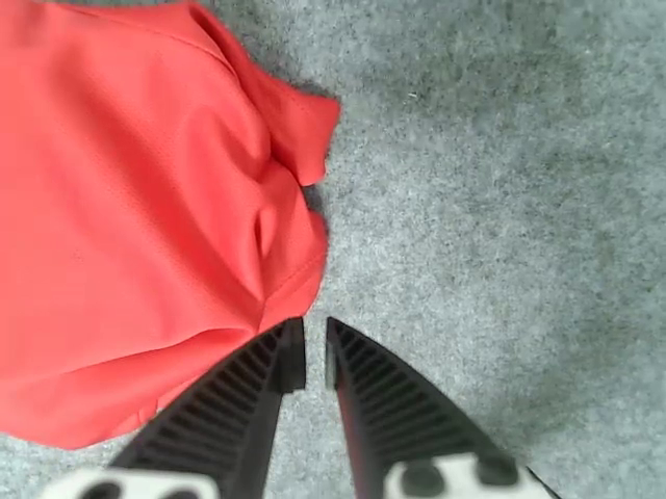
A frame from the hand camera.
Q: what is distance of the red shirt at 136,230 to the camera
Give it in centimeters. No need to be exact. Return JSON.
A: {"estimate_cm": 16}
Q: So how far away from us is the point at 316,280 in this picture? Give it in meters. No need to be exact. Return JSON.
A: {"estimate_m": 0.21}
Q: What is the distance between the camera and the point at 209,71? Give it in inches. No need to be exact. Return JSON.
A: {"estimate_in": 6}
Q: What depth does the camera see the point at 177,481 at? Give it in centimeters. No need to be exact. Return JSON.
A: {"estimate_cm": 7}
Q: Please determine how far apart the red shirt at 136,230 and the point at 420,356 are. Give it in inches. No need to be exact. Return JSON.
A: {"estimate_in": 6}
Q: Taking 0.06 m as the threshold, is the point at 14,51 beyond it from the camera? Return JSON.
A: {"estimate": true}
